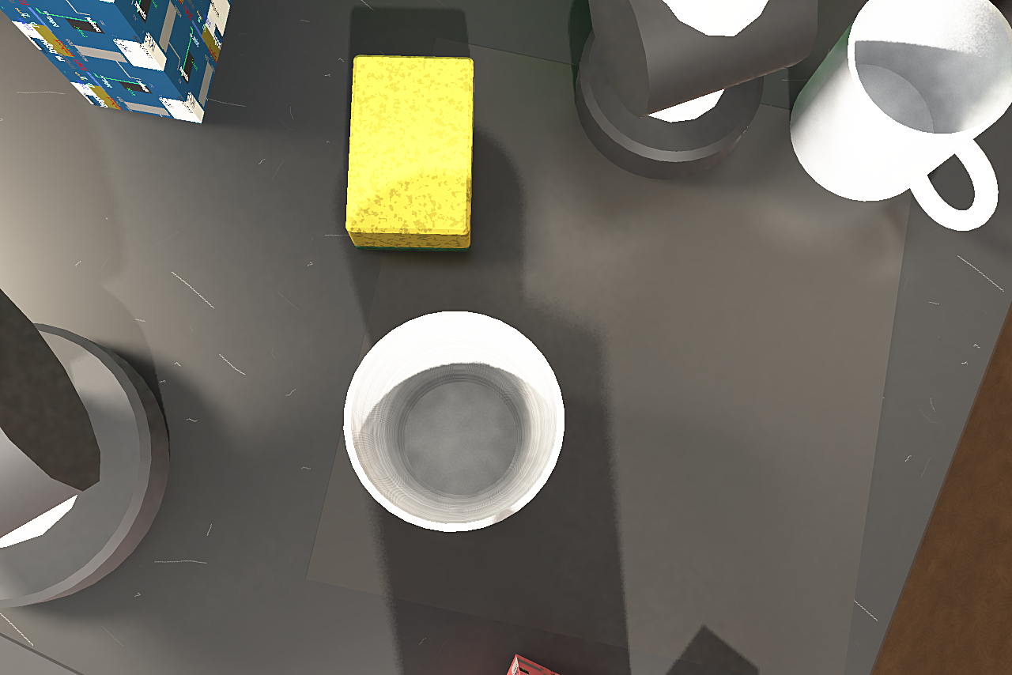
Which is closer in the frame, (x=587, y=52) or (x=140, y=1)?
(x=140, y=1)

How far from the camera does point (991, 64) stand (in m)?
0.47

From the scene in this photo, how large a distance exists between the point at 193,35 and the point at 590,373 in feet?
0.87

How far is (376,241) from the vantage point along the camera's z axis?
19.78 inches

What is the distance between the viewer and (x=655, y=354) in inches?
20.18

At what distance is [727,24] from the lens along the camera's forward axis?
16.03 inches

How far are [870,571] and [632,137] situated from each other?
0.823 ft

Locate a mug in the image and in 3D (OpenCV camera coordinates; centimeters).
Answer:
[917,88], at (22.5, -13.7, 53.6)

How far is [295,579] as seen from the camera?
0.49 metres

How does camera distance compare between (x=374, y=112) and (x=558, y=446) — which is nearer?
(x=558, y=446)

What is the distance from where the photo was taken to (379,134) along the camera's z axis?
49.4cm

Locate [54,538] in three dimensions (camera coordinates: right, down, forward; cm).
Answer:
(-21.0, 9.4, 45.7)

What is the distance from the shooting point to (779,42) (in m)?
0.42

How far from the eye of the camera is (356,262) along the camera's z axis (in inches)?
20.43

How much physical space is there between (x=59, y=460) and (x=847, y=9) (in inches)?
18.27

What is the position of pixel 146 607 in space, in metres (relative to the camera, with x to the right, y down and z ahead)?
(-0.178, 0.134, 0.486)

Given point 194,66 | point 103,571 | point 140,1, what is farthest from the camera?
point 194,66

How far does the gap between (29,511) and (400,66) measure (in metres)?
0.27
